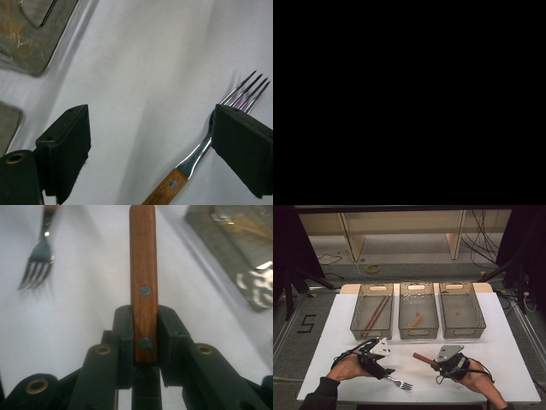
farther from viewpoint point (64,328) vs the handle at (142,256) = point (64,328)
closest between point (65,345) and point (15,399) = point (15,399)
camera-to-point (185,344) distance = 0.073m
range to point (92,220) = 0.214m
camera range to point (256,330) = 0.196m
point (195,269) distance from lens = 0.213m
